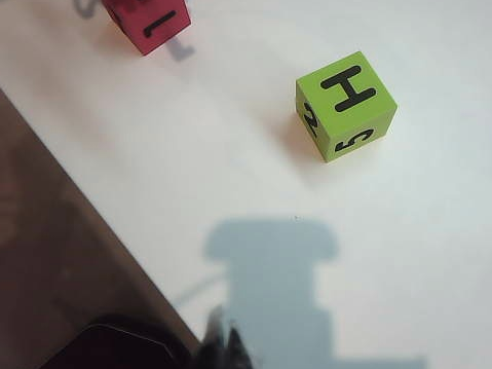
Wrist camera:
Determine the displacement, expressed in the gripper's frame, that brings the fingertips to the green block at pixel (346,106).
right by 0.057 m, down by 0.054 m, forward by 0.225 m
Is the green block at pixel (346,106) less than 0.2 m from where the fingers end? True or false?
false
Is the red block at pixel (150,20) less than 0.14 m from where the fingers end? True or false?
false
